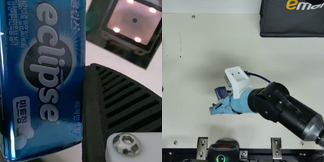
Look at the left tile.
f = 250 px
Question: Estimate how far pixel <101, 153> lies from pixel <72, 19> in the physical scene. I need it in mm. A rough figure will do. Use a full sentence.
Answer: Between pixel <72, 19> and pixel <101, 153>, the distance is 52 mm.

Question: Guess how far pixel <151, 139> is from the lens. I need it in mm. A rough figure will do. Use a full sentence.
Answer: From the viewpoint of this photo, pixel <151, 139> is 67 mm away.

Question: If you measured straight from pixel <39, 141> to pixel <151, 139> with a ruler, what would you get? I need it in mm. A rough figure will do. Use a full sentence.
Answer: The 3D distance between pixel <39, 141> and pixel <151, 139> comes to 50 mm.

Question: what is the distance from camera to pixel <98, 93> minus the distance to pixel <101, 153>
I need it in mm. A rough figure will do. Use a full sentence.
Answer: Along the optical axis, pixel <98, 93> is offset behind pixel <101, 153> by 26 mm.

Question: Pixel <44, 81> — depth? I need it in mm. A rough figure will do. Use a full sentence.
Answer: The camera sees pixel <44, 81> at a depth of 96 mm.

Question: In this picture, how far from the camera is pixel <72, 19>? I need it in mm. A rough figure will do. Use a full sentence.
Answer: From the viewpoint of this photo, pixel <72, 19> is 95 mm away.

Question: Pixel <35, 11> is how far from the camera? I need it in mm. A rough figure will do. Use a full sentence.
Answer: Looking through the camera, pixel <35, 11> is about 88 mm away.

